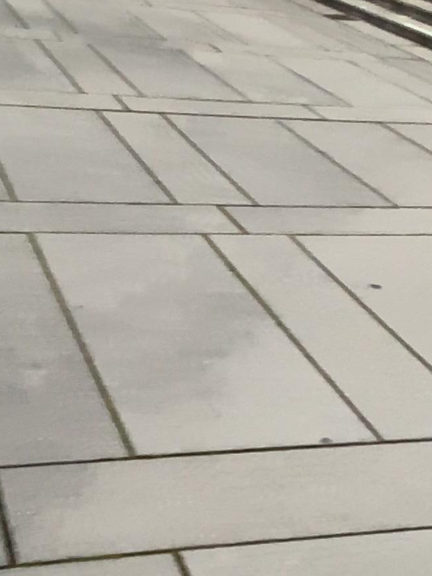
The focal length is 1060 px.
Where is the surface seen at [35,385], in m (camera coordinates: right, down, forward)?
(-0.53, 0.28, 3.07)

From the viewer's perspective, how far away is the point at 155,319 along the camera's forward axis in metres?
3.60

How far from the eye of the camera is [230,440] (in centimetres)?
294

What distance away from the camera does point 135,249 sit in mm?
4184

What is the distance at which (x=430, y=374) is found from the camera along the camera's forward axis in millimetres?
3499

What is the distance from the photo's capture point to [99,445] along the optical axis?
9.27 ft

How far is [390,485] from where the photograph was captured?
2837mm

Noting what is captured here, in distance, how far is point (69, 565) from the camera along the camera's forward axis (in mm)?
2337

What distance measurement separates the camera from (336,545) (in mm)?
2553

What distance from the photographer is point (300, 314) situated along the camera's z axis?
3.82 m
